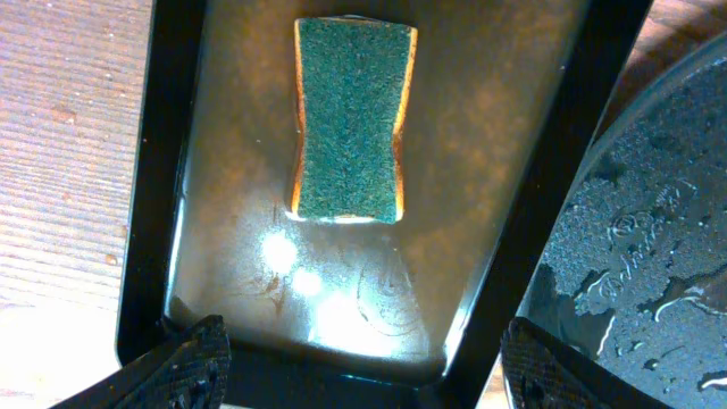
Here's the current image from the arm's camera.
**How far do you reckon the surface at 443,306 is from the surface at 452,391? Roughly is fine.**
The direct distance between the surface at 443,306 and the surface at 452,391 works out to 5 centimeters.

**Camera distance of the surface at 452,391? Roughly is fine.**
As far as I can tell, the surface at 452,391 is 22 centimeters from the camera.

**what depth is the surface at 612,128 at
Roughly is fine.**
Relative to the camera, the surface at 612,128 sits at a depth of 19 centimeters.

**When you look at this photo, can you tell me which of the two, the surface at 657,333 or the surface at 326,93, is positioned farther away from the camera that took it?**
From the camera's viewpoint, the farther of the surface at 657,333 and the surface at 326,93 is the surface at 657,333.

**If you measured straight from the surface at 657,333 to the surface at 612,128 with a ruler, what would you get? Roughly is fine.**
The vector from the surface at 657,333 to the surface at 612,128 has a length of 14 centimeters.

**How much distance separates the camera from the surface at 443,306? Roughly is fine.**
The z-distance from the camera to the surface at 443,306 is 22 centimeters.

